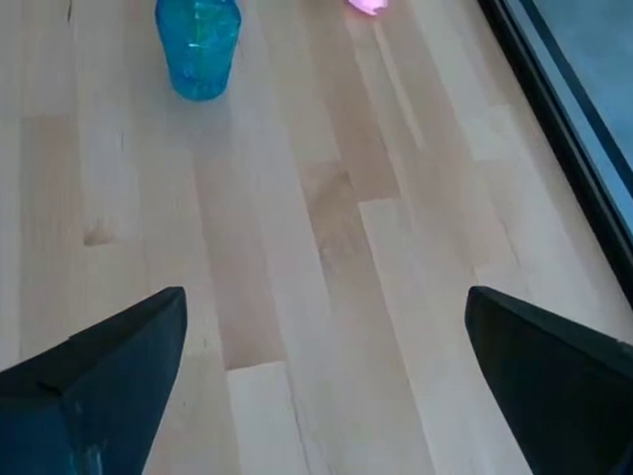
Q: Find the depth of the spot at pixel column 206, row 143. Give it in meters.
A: 0.400 m
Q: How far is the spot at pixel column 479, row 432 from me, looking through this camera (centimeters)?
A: 34.8 cm
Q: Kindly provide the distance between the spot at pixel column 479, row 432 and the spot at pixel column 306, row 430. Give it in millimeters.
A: 139 mm
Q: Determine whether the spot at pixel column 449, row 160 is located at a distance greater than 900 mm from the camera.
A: No
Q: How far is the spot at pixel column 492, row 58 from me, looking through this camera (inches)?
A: 20.6 in
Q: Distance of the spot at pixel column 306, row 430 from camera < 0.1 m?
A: No
